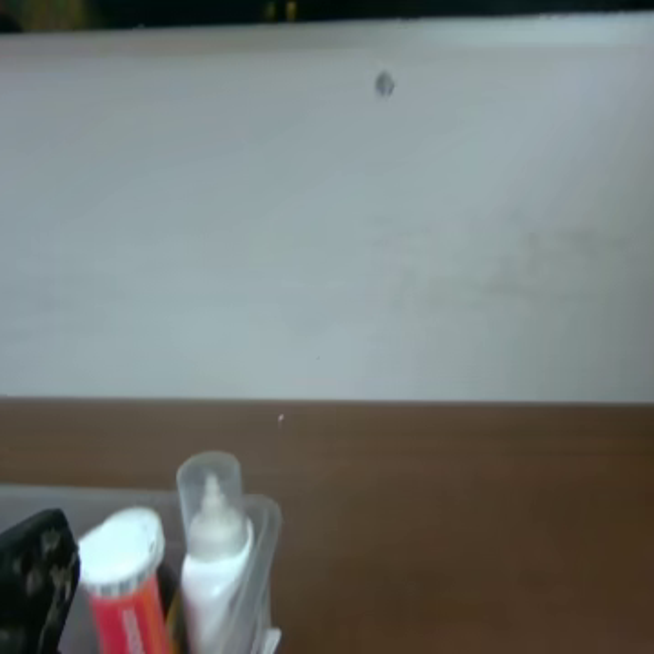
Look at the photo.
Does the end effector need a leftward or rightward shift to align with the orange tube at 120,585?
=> Left.
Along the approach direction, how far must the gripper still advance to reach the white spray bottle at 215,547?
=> ~14.7 cm.
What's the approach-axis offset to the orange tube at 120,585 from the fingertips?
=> ~9.6 cm.
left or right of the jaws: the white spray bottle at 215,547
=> Left.
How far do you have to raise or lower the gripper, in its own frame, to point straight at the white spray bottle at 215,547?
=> Down by 15.0 cm.
